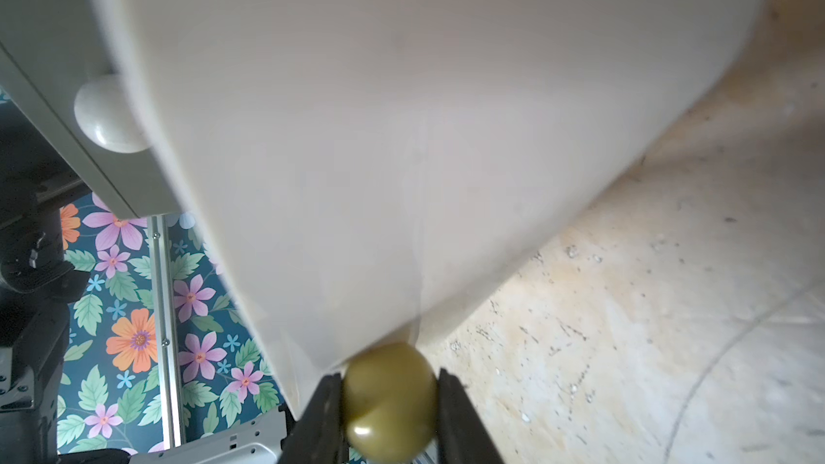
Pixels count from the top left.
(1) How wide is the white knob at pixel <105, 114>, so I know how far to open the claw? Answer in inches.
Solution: 0.9 in
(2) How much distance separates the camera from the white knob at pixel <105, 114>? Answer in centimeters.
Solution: 12.7 cm
